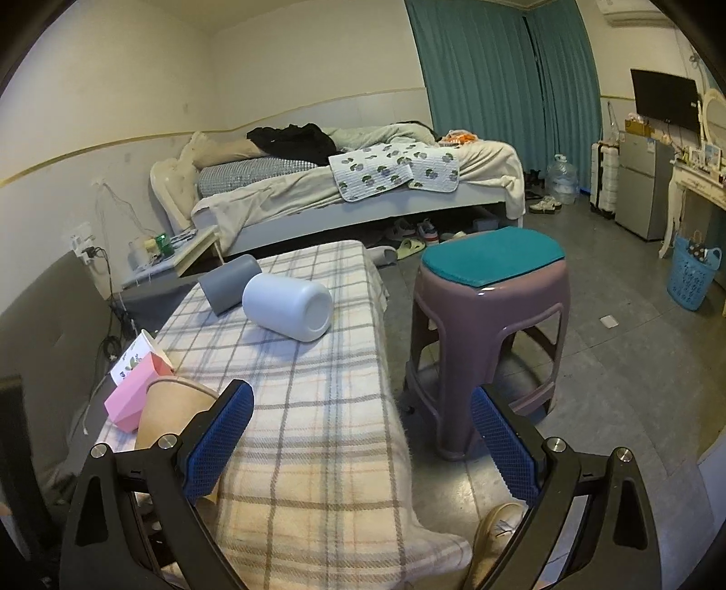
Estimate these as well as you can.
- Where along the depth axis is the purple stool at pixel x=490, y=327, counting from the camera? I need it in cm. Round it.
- Approx. 44 centimeters
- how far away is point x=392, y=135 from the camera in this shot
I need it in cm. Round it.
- Approx. 155 centimeters
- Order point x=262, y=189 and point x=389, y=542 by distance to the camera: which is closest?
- Point x=389, y=542
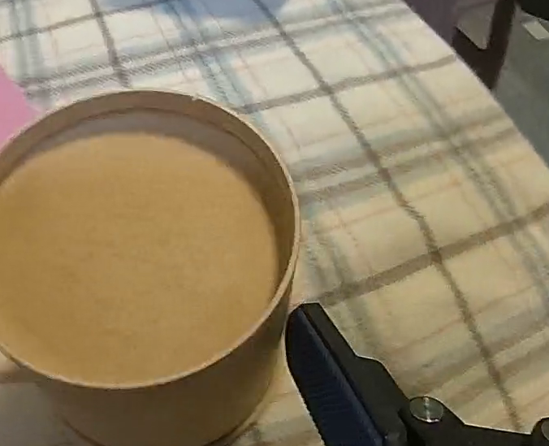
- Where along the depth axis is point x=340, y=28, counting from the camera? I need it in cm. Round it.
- Approx. 27 centimeters
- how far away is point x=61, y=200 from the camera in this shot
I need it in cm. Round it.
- Approx. 11 centimeters
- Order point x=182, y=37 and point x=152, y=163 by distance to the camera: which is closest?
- Point x=152, y=163
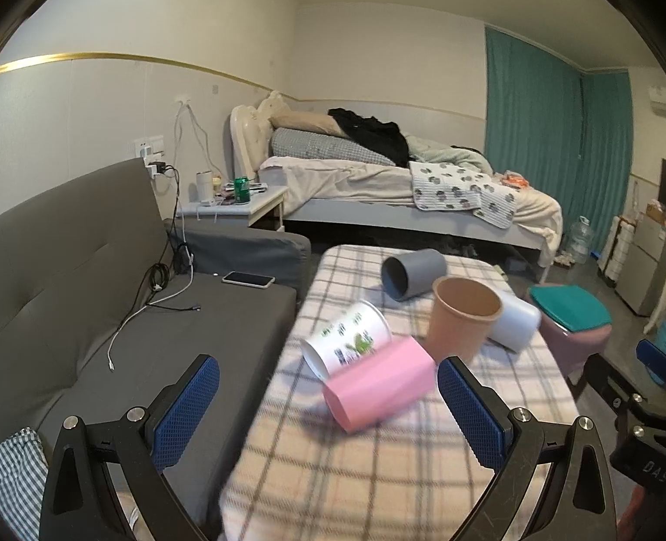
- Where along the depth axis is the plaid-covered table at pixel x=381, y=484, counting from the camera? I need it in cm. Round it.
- Approx. 17 centimeters
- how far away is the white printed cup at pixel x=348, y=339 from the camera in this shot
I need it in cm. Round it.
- Approx. 26 centimeters
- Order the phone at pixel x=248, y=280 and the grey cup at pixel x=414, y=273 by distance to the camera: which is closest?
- The grey cup
